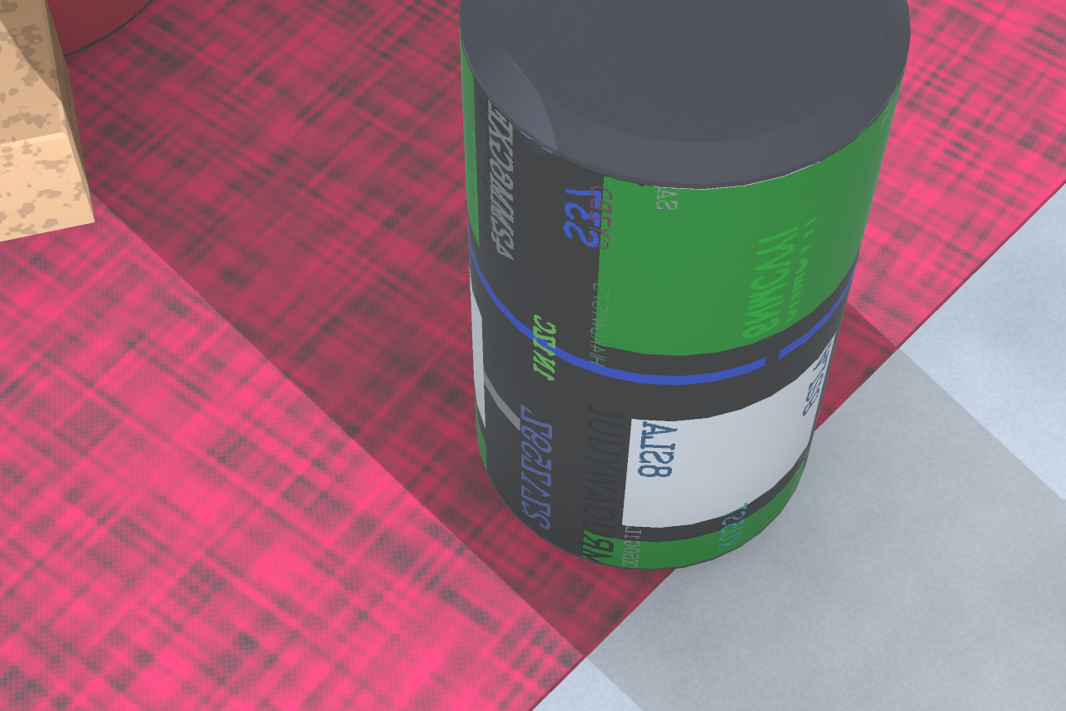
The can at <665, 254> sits 0.261 m from the camera.
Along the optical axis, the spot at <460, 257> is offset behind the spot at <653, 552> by 0.053 m.
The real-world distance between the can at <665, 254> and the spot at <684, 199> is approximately 0.013 m.
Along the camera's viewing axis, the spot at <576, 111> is 0.249 m out.
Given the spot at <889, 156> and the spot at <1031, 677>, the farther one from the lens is the spot at <889, 156>.
